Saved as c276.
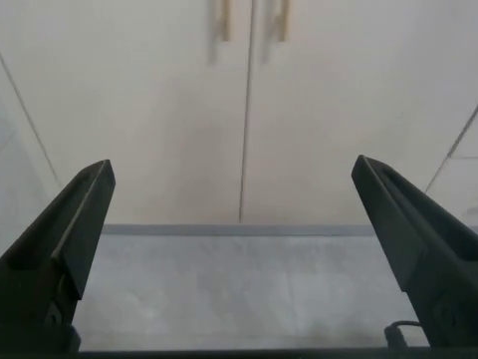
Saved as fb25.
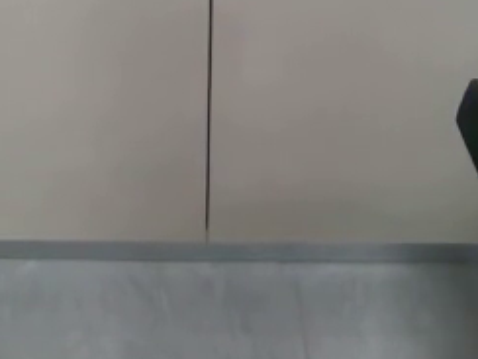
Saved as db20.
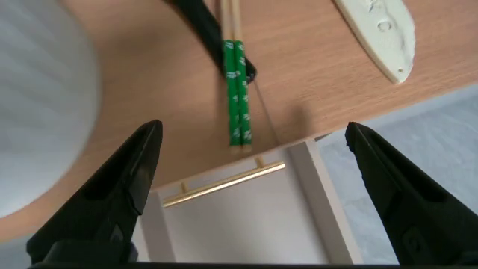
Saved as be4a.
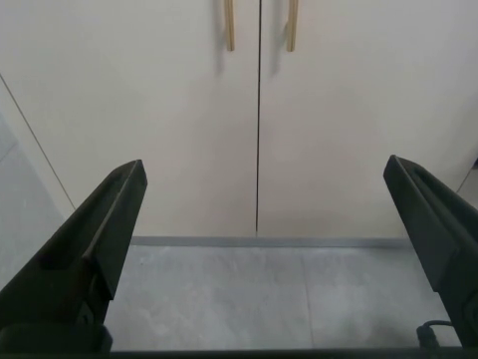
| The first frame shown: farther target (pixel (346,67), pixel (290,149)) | Pixel (290,149). |
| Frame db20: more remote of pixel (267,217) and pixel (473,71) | Pixel (267,217). |
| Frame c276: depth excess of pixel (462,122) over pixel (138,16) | 15.3 centimetres. |
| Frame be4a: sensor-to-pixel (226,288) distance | 76.0 centimetres. |
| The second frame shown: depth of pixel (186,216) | 71.7 centimetres. |
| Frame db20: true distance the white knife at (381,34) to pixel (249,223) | 47.2 centimetres. |
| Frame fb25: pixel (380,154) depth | 65.3 centimetres. |
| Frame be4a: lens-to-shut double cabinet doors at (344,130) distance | 53.3 centimetres. |
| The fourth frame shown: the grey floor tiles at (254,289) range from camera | 75.7 centimetres. |
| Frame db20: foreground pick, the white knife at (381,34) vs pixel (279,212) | The white knife at (381,34). |
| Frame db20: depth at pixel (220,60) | 18.2 centimetres. |
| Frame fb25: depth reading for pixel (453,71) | 57.7 centimetres. |
